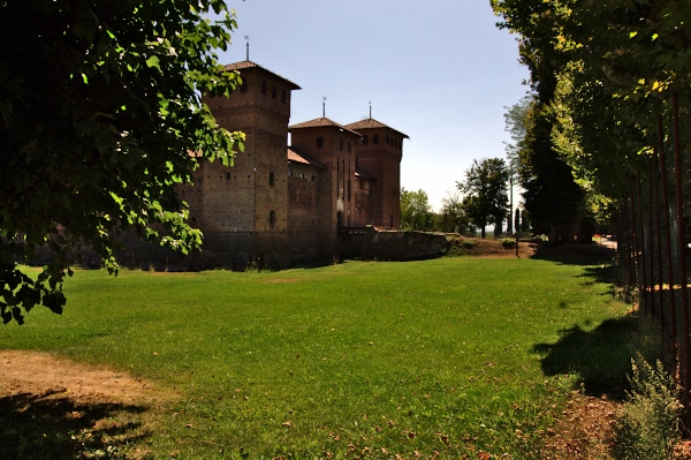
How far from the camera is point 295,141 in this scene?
5019 cm

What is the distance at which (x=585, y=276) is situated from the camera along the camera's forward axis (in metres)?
23.2

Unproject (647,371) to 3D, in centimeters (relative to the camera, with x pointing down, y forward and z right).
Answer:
(147, 534, 313)

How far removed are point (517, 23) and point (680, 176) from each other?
990cm

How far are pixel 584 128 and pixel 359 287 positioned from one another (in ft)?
35.9

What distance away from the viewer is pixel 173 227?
7.60 m

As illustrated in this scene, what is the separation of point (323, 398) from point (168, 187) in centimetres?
334

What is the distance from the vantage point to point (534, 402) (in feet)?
20.6

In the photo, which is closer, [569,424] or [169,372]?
[569,424]

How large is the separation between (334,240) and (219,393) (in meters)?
41.7

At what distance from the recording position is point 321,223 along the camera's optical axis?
48000 millimetres

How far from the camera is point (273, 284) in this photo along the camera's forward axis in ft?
77.3

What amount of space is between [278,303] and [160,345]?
6.08 m

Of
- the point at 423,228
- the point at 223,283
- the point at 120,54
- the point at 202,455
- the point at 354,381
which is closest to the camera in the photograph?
the point at 120,54

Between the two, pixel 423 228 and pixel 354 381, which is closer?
pixel 354 381

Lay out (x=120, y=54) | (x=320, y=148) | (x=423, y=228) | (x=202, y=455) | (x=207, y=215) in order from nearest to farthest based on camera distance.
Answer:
(x=120, y=54) < (x=202, y=455) < (x=207, y=215) < (x=320, y=148) < (x=423, y=228)

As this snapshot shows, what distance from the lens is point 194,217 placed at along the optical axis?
130 feet

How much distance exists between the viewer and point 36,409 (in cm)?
637

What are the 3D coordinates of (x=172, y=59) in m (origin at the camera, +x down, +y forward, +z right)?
(-1.65, 5.00, -1.68)

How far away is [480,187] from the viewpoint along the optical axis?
195 ft

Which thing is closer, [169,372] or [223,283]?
[169,372]

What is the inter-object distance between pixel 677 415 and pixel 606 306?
32.4 ft

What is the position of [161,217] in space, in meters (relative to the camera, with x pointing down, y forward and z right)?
(-0.17, 7.04, -2.50)
